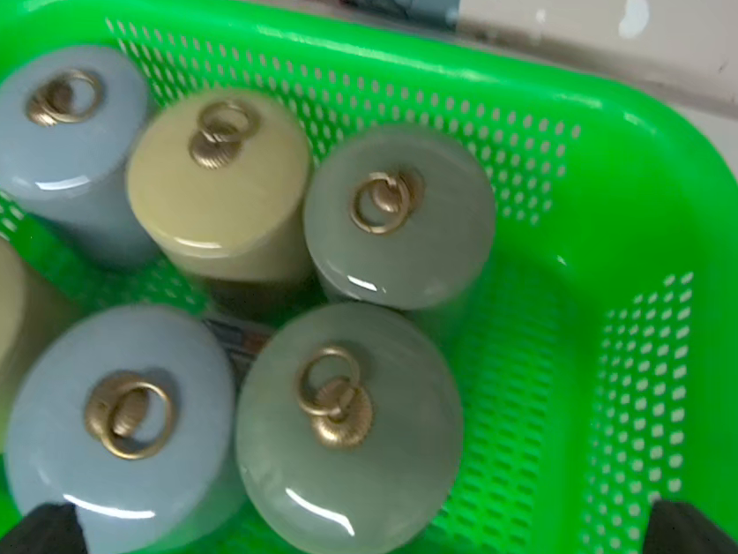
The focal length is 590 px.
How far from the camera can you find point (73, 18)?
0.293 meters

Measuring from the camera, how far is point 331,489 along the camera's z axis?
7.98 inches

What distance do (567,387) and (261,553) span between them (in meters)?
0.160

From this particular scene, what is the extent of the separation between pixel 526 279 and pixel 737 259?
113mm

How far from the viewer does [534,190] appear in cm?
30.1

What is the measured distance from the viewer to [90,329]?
22.2 centimetres

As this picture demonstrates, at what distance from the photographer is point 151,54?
302 millimetres

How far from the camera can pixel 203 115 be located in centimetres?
24.7

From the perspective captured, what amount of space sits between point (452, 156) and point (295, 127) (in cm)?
7.1

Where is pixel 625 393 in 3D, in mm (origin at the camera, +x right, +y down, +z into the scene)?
(107, 44, 259)

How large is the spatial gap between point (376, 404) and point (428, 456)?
0.023 meters

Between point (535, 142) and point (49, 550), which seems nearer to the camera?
point (49, 550)

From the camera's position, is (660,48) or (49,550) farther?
(660,48)

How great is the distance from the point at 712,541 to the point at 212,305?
265 millimetres

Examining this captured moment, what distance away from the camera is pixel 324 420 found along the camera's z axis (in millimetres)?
207

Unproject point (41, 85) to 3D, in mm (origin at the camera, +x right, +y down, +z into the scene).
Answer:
(-147, -81, 255)

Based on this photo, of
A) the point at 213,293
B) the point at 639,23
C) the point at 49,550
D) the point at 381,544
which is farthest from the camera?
the point at 639,23

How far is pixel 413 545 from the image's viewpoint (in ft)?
0.923

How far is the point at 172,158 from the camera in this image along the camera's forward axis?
0.806ft

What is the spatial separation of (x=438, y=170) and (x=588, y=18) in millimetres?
225

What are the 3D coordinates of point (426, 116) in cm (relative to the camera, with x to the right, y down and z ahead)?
(2.8, -7.4, 28.2)

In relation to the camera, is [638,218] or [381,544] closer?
[381,544]

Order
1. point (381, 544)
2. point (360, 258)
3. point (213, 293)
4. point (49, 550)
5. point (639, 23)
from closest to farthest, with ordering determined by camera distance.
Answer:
point (49, 550)
point (381, 544)
point (360, 258)
point (213, 293)
point (639, 23)
